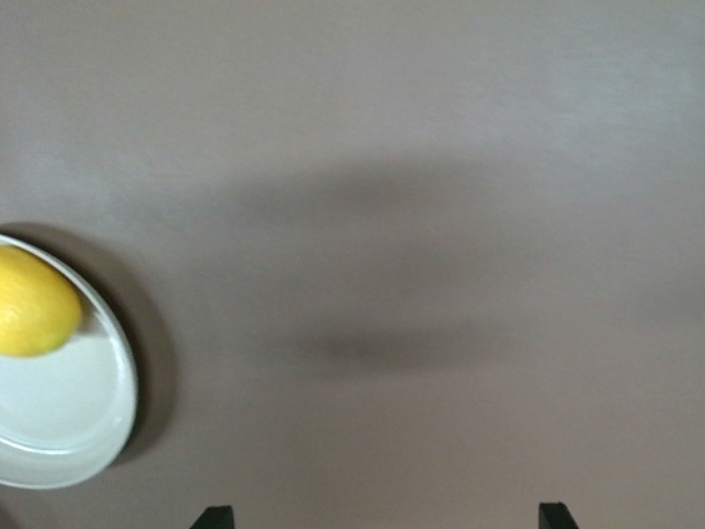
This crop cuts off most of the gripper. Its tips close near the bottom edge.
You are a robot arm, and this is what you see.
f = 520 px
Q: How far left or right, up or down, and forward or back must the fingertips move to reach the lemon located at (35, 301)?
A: Left 0.229 meters, up 0.055 meters and forward 0.164 meters.
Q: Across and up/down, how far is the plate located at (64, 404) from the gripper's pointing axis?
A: Left 0.253 meters and down 0.026 meters.
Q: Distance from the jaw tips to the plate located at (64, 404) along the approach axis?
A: Roughly 0.217 meters.
